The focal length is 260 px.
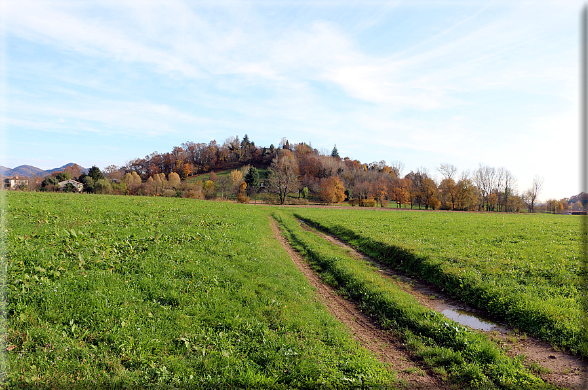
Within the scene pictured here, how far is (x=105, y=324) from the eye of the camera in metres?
5.10

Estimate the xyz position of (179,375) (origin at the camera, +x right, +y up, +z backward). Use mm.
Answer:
(-1872, -2958, -4273)

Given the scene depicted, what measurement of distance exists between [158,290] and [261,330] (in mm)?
2999

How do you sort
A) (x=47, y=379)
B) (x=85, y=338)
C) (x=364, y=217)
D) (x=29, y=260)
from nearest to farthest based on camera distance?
1. (x=47, y=379)
2. (x=85, y=338)
3. (x=29, y=260)
4. (x=364, y=217)

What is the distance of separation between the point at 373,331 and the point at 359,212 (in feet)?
114

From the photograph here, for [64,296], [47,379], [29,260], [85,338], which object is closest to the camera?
[47,379]

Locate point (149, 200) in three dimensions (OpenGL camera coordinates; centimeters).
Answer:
(-1658, -64, -3009)

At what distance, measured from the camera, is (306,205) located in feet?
202

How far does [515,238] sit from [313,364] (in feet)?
53.9

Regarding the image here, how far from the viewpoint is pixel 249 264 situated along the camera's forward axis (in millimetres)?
10188

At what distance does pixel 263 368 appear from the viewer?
466cm

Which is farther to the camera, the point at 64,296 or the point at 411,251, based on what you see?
the point at 411,251

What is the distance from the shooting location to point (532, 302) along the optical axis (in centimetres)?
733

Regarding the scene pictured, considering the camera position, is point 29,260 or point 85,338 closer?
point 85,338

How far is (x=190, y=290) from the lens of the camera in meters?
7.20

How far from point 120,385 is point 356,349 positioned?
14.1ft

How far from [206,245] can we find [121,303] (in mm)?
5937

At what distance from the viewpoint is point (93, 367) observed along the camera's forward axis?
4.13 m

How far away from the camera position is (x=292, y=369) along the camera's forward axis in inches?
185

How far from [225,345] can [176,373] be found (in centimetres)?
106

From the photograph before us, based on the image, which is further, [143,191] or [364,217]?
[143,191]

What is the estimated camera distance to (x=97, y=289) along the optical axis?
20.5 ft

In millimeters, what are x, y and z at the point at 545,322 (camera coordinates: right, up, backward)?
(6349, -3224, -6621)
